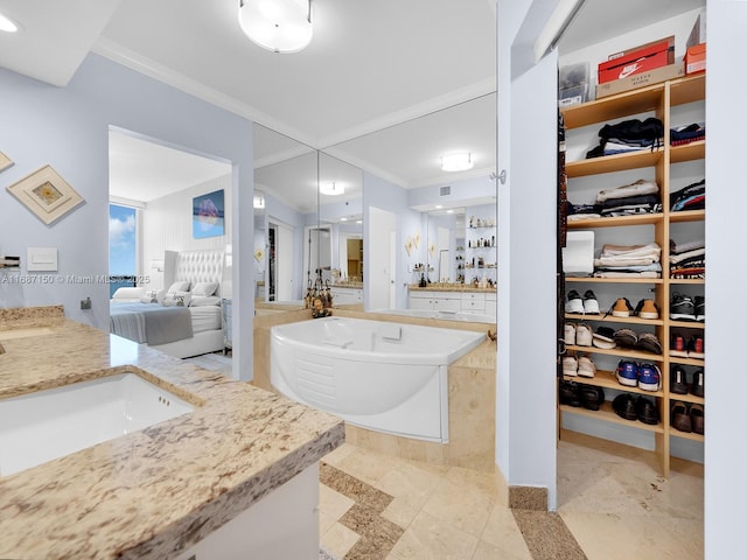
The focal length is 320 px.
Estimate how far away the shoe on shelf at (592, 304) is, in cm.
194.6
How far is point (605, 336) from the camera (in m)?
1.91
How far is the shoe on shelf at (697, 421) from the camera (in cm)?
163.9
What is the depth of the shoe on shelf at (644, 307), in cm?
178.7
